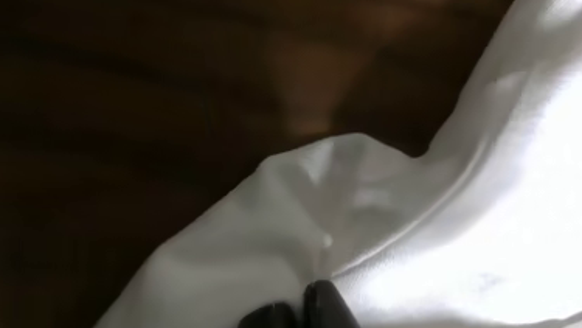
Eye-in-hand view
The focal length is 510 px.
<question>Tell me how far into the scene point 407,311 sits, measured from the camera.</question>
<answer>Approximately 12 centimeters.</answer>
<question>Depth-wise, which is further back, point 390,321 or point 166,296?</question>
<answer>Probably point 390,321.</answer>
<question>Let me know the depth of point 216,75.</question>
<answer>Its depth is about 9 centimeters.</answer>
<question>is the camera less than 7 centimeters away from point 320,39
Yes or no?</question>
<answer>no</answer>
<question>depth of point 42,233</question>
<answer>Close to 9 centimeters.</answer>
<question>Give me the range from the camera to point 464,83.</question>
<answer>Around 11 centimeters.</answer>
